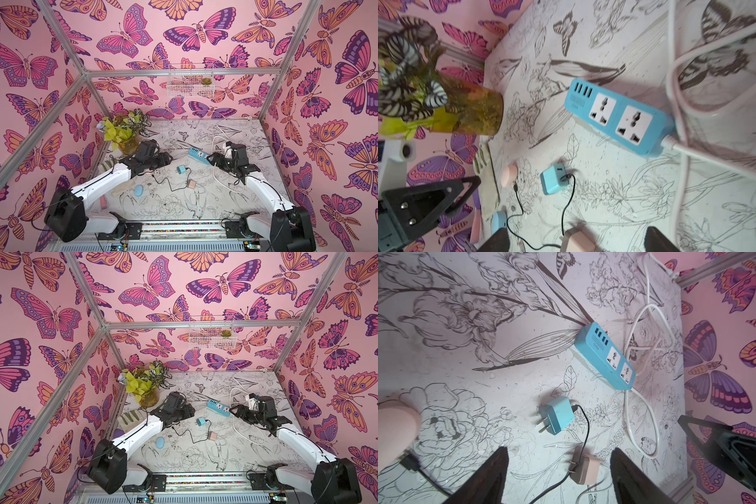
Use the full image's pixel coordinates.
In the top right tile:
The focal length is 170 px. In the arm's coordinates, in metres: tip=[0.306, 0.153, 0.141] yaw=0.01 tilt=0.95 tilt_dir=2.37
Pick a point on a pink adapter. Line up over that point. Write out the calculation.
Pink adapter: pixel (578, 250)
Spot straight below the gripper: (659, 204)
Offset right in the image ≈ -0.103 m
Offset up in the image ≈ -0.069 m
Image right, in the arm's axes = (cos(yaw), sin(yaw)) = (cos(0.01), sin(0.01)) = (1.000, 0.010)
Image up, in the arm's axes = (-sin(yaw), cos(yaw)) = (-0.010, 1.000)
Move = offset right * image right + offset up * image up = -0.103 * (1.000, 0.010) + (-0.069) * (-0.010, 1.000) = (-0.102, -0.070) m
New position = tip + move = (0.306, 0.153) + (-0.102, -0.070) = (0.204, 0.083) m
Length of the move = sqrt((-0.102)^2 + (-0.070)^2) = 0.124 m
Lined up already (within 0.02 m)? 0.124 >= 0.02, so no
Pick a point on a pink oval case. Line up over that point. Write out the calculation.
Pink oval case: pixel (508, 175)
Spot straight below the gripper: (659, 204)
Offset right in the image ≈ -0.342 m
Offset up in the image ≈ 0.022 m
Image right, in the arm's axes = (cos(yaw), sin(yaw)) = (cos(0.01), sin(0.01)) = (1.000, 0.010)
Image up, in the arm's axes = (-sin(yaw), cos(yaw)) = (-0.010, 1.000)
Move = offset right * image right + offset up * image up = -0.342 * (1.000, 0.010) + 0.022 * (-0.010, 1.000) = (-0.342, 0.019) m
New position = tip + move = (0.306, 0.153) + (-0.342, 0.019) = (-0.036, 0.172) m
Length of the move = sqrt((-0.342)^2 + 0.019^2) = 0.343 m
Lined up already (within 0.02 m)? 0.343 >= 0.02, so no
